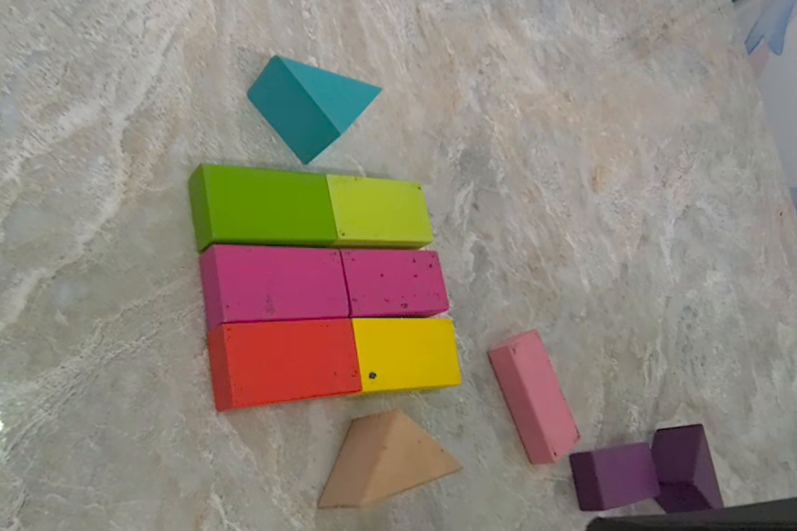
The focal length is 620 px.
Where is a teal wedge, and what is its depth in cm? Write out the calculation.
Location: (310, 106)
Edges: (273, 57), (346, 130)
Apparent size = sqrt((346 - 273)^2 + (130 - 57)^2) = 103 px
True size: about 4.1 cm
Depth = focal length * true size / apparent size = 620 * 4.1 / 103 = 24.7 cm
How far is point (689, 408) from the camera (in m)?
0.42
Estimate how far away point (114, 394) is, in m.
0.21
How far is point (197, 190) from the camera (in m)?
0.24
